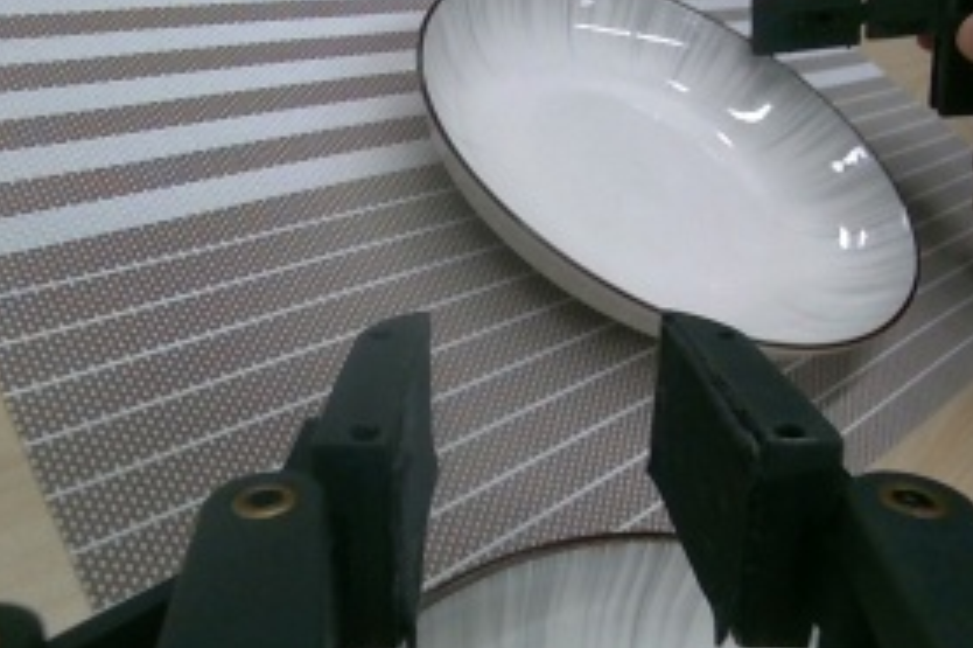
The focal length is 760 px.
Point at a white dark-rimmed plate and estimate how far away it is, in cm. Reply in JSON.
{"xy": [659, 134], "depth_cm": 29.5}
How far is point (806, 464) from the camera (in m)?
0.07
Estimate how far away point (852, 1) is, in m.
0.28
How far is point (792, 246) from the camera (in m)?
0.28
